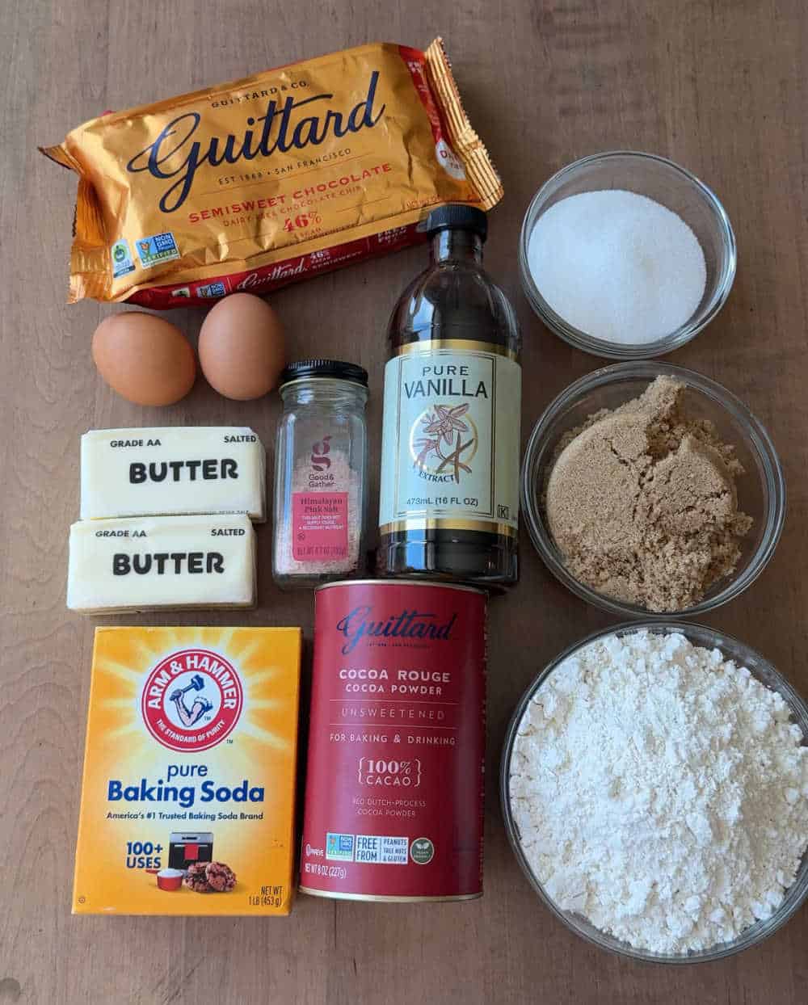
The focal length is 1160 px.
closer one? the red canister at (397, 742) / the glass bowl at (699, 405)
the red canister
Camera-to-baking soda box at (190, 772) range? Round it.
0.49 m
How much distance separates the camera from point (268, 355)? Round it.
0.52 m
